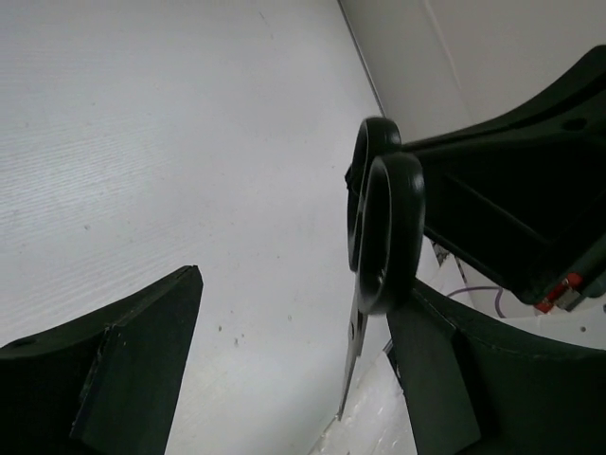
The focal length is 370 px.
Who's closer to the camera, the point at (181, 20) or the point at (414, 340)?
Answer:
The point at (414, 340).
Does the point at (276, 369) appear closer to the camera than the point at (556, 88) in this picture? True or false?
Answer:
False.
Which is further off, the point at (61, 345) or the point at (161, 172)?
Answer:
The point at (161, 172).
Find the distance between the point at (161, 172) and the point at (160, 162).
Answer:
0.011 m.
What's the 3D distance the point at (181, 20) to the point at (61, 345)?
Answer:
0.503 m.
